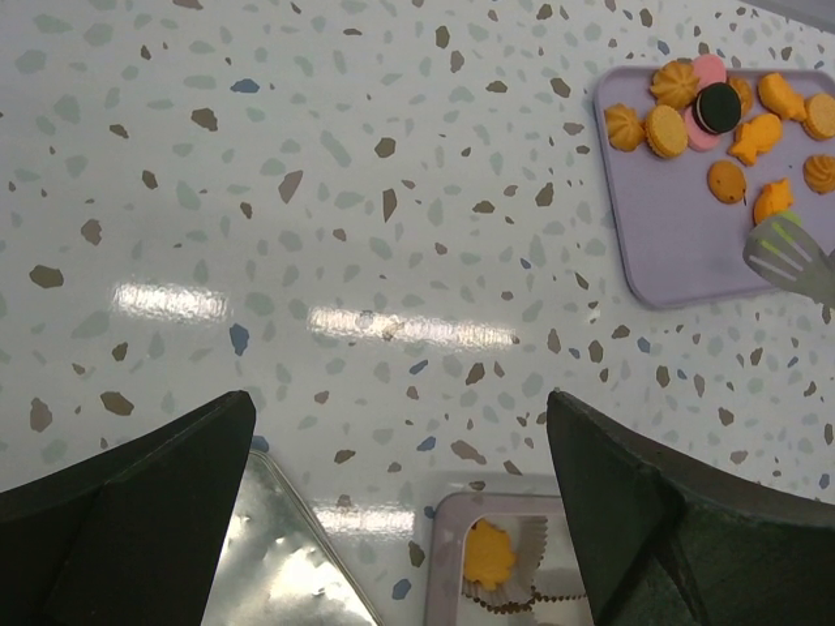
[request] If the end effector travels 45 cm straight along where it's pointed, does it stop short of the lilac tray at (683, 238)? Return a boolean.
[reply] False
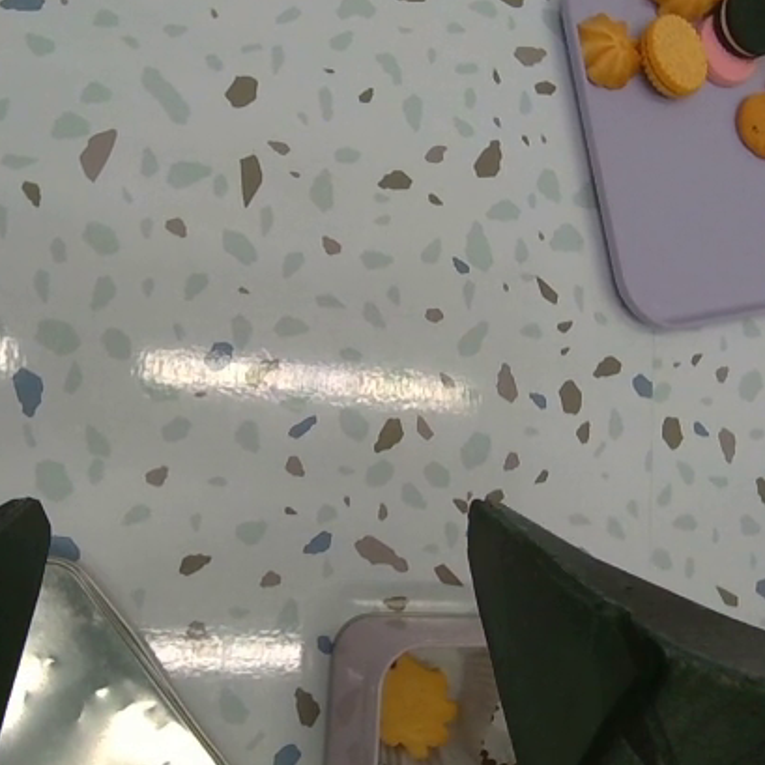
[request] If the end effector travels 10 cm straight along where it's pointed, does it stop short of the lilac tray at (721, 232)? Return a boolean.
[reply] True
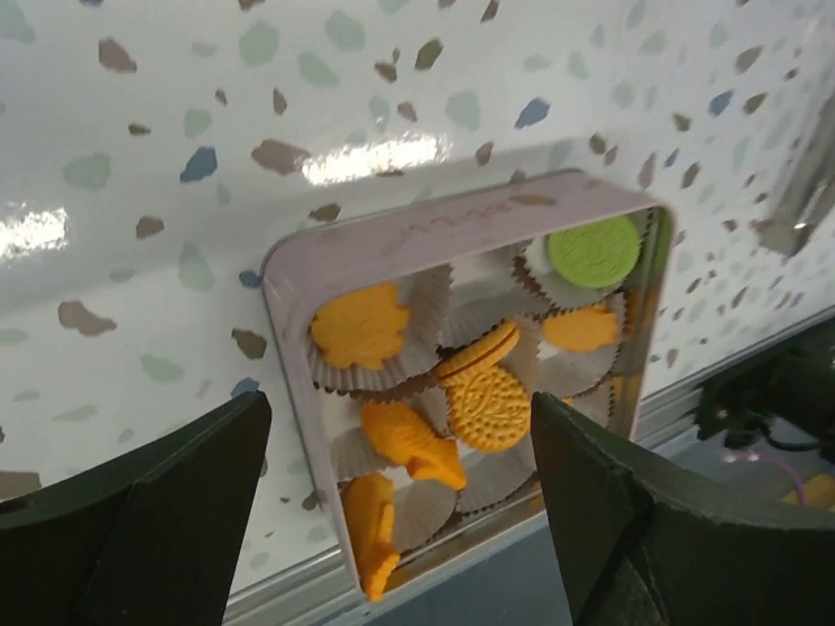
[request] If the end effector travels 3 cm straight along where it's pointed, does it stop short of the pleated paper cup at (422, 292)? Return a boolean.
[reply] True
